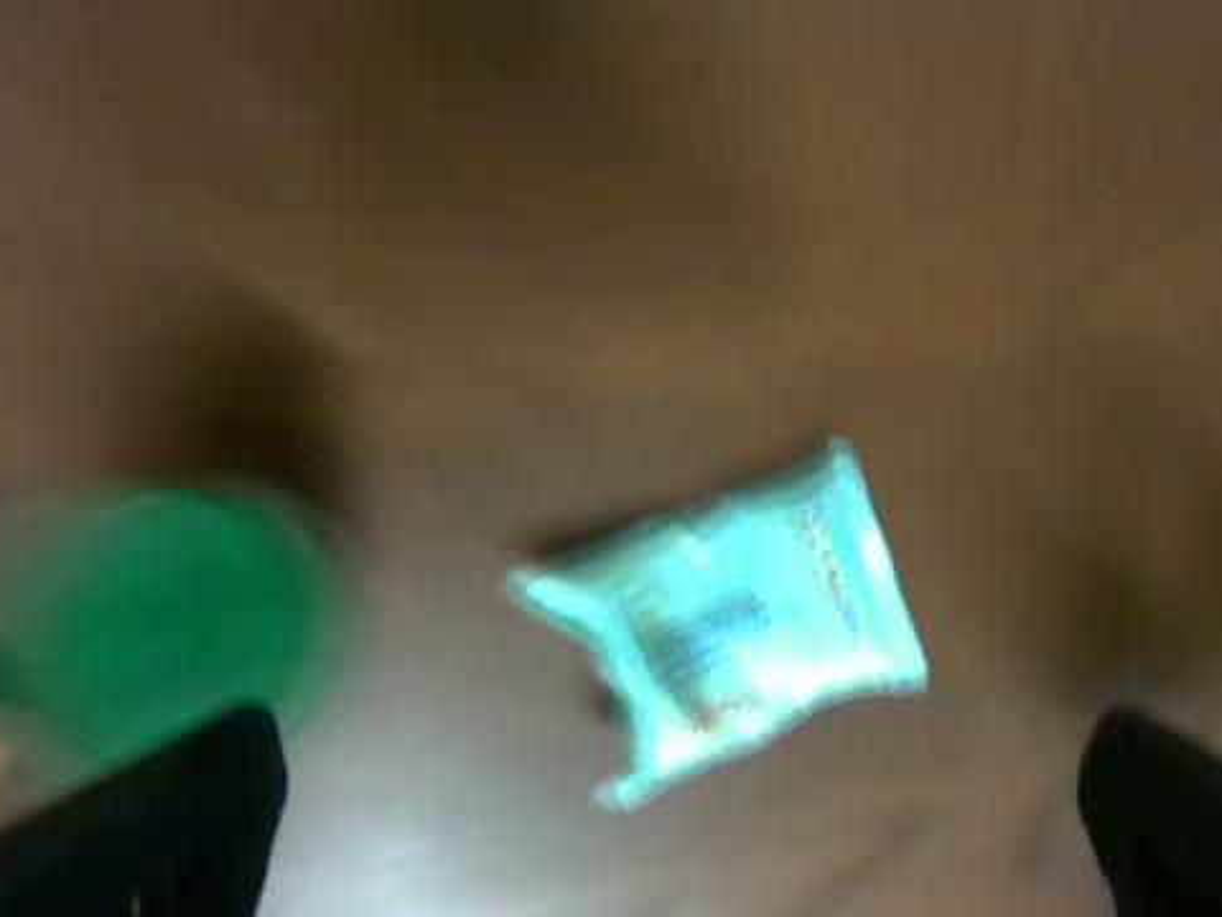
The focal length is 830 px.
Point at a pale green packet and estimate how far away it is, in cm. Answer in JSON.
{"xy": [734, 610], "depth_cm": 29.4}
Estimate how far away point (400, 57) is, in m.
0.264
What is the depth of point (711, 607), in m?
0.293
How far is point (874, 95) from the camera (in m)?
0.320
